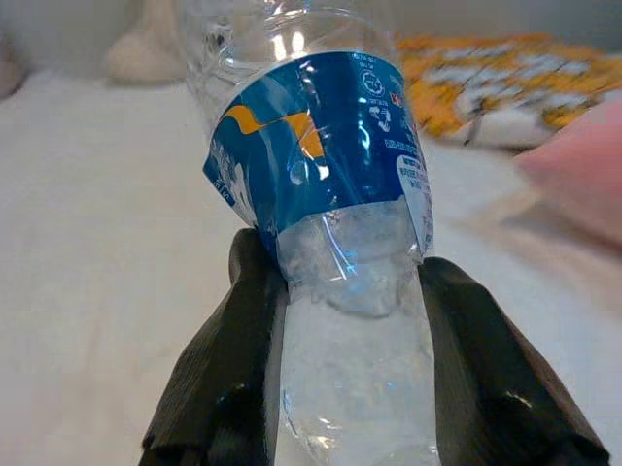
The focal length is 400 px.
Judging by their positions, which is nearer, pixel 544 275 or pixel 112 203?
pixel 544 275

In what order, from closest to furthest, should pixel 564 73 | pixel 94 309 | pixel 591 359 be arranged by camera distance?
1. pixel 591 359
2. pixel 94 309
3. pixel 564 73

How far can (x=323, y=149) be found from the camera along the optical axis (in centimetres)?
9.2

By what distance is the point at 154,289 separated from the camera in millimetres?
346

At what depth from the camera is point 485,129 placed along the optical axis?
55.9cm

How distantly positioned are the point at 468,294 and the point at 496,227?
36.1cm

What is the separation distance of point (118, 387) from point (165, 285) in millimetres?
101

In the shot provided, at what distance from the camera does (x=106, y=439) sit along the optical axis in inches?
9.40

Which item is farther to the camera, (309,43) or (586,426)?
(309,43)

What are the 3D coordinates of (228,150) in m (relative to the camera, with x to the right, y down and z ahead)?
(-0.022, -0.021, 0.101)

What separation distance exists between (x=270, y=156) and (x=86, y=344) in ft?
0.917

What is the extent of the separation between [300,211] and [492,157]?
21.16 inches

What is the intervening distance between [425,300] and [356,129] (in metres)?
0.043

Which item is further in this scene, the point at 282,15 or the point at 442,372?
the point at 282,15

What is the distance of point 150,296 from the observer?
0.340m

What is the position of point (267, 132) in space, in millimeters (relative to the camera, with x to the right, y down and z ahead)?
(-12, -24, 95)

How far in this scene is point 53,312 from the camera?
325 millimetres

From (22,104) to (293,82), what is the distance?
0.979m

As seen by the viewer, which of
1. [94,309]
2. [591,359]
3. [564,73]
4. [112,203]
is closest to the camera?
[591,359]

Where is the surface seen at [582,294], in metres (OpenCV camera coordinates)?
(0.218, 0.050, 0.325)

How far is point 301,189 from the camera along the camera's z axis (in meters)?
0.092

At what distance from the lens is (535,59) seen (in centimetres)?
101.4

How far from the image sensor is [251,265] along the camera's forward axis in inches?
3.59
